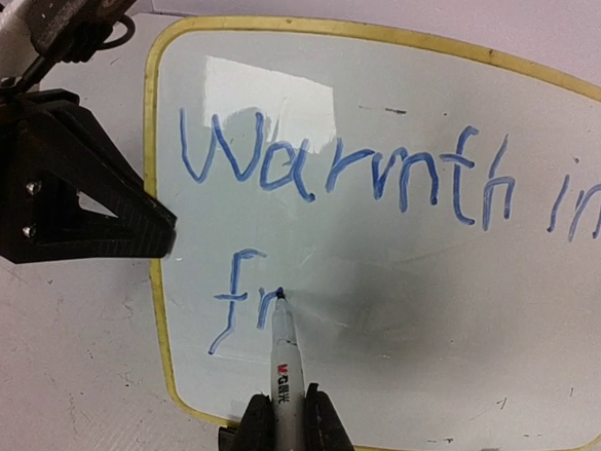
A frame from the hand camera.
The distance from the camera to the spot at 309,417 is 78 mm.
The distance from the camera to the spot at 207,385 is 179 mm.
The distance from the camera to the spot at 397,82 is 112 mm.
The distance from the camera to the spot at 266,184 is 132 mm.
